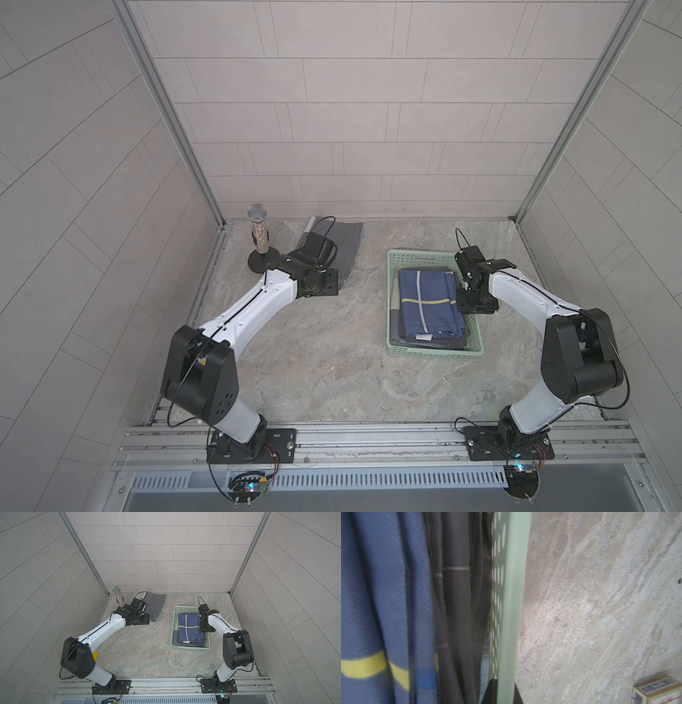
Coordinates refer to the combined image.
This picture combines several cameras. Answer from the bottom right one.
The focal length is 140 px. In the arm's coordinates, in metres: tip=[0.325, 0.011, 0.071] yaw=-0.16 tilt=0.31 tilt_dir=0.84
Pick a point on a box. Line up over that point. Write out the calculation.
Box: pixel (657, 702)
Going straight down, the gripper lands at: (494, 637)
Error right in the image ≈ 0.230 m
Error up in the image ≈ -0.104 m
Image right, in the arm's axes = (cos(yaw), sin(yaw)) = (cos(-0.16), sin(-0.16)) = (0.987, -0.159)
Image up, in the arm's axes = (-sin(yaw), cos(yaw)) = (0.159, 0.987)
Move = error right × image right + error up × image up = 0.230 × (0.987, -0.159) + (-0.104) × (0.159, 0.987) = (0.210, -0.139) m
New position = tip + move = (0.325, 0.011) + (0.210, -0.139) = (0.535, -0.128) m
Length of the move = √(0.210² + (-0.139)²) = 0.252 m
Lined up before the move (within 0.02 m)? 0.252 ≥ 0.02, so no
